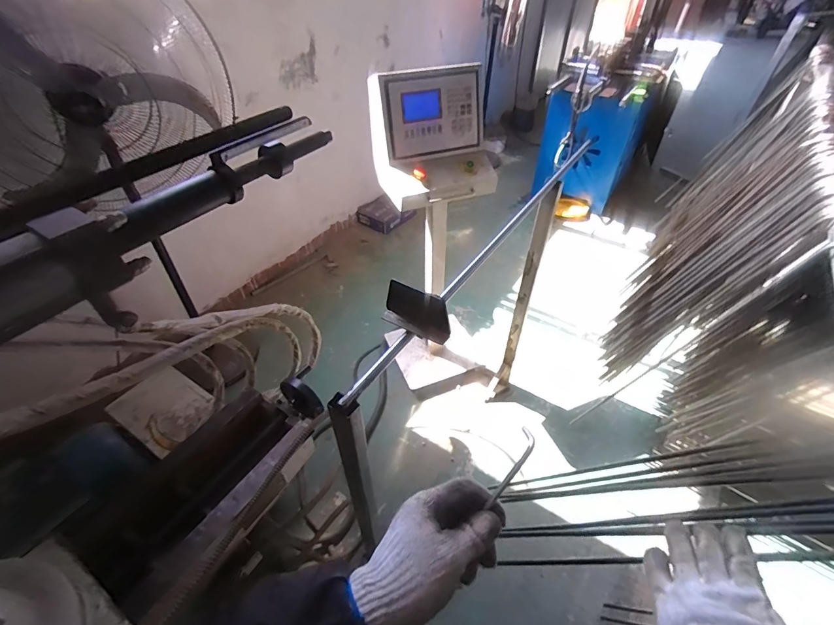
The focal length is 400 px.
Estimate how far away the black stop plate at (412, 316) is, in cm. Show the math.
Opposite edges: (385, 301), (450, 325)
Real size ≈ 12.5 cm
Apparent size = √((450 − 385)² + (325 − 301)²) = 69 px
Depth = focal length × real size ÷ apparent size = 400 × 12.5 ÷ 69 = 72.5 cm
